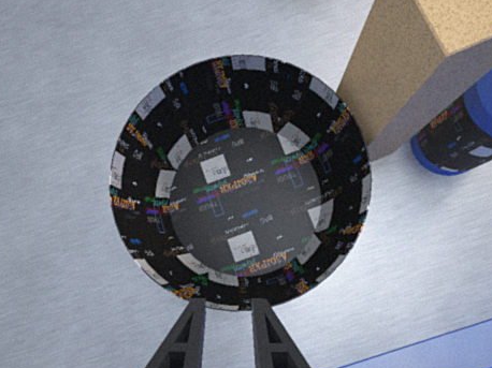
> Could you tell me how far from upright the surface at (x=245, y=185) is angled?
Around 90 deg
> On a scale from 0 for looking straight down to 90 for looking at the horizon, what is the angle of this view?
Around 13 deg
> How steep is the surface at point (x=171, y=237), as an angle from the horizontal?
Around 69 deg
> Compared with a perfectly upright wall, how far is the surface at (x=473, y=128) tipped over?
Around 0 deg
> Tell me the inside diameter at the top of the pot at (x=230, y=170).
Around 17.8 cm
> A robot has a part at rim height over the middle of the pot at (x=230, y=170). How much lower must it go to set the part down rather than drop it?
Around 9.1 cm
